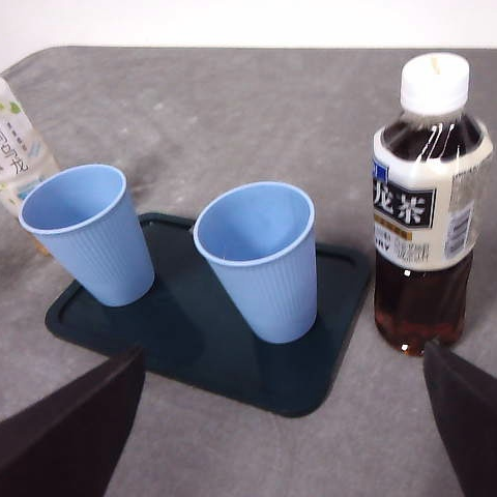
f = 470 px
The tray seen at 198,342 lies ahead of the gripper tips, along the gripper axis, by 22.1 centimetres.
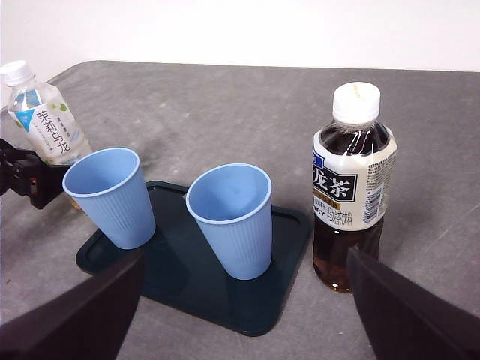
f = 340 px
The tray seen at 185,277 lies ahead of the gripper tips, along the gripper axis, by 21.0 centimetres.
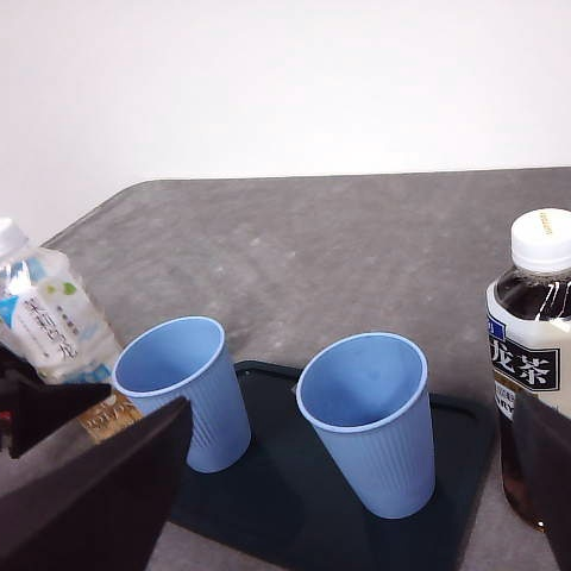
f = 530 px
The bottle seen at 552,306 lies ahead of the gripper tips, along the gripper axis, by 11.6 centimetres.
